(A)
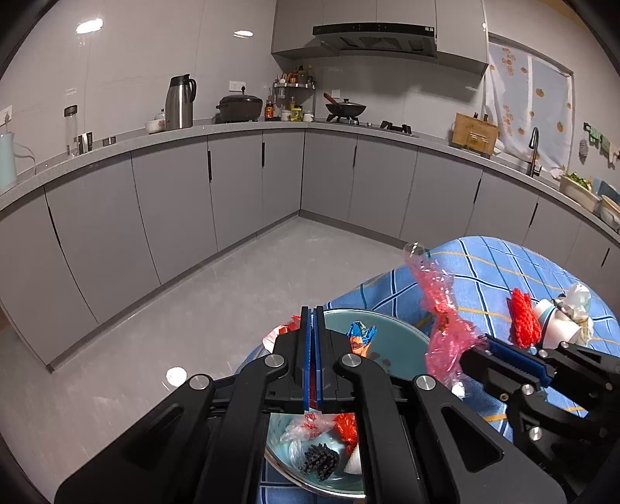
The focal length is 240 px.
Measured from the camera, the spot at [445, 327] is 5.5 inches away.
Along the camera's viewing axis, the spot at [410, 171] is 53.1 inches out.
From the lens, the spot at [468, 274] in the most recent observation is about 13.3 inches away.
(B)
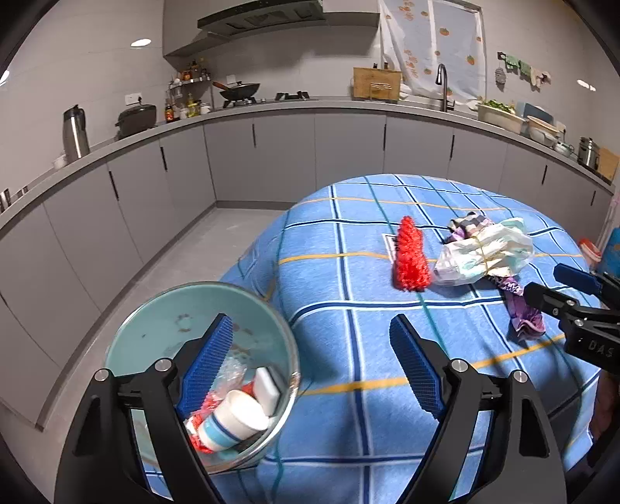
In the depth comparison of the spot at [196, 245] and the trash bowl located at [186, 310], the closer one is the trash bowl located at [186, 310].
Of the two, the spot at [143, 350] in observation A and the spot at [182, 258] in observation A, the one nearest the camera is the spot at [143, 350] in observation A.
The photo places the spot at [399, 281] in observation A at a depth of 15.9 inches.
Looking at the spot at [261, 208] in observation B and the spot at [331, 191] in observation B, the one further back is the spot at [261, 208] in observation B.
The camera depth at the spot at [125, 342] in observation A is 30.8 inches.
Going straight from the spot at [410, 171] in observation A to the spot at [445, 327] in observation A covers 56.8 inches.
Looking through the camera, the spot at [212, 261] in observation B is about 51.2 inches away.
